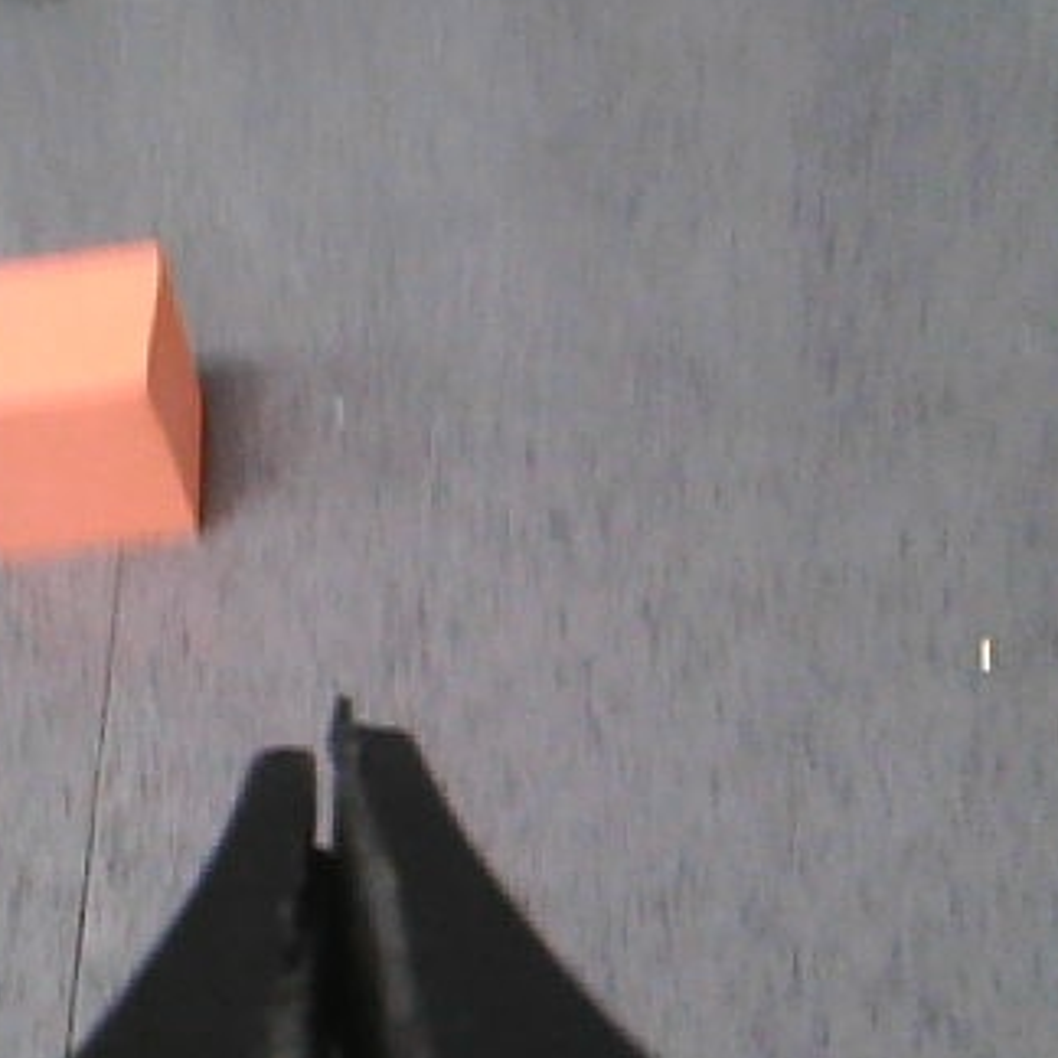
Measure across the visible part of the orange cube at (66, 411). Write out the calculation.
Real size ~ 8.4 cm
Edge pixels: (45, 255), (85, 546)
Apparent size = sqrt((85 - 45)**2 + (546 - 255)**2) = 294 px
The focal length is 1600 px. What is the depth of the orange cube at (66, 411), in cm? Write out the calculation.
Distance from the camera = focal length * real size / apparent size = 1600 * 8.4 / 294 = 45.7 cm
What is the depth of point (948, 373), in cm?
46.3
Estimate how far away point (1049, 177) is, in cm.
51.9
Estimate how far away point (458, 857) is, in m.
0.09
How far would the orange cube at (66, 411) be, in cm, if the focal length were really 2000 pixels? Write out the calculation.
Distance from the camera = focal length * real size / apparent size = 2000 * 8.4 / 294 = 57.1 cm
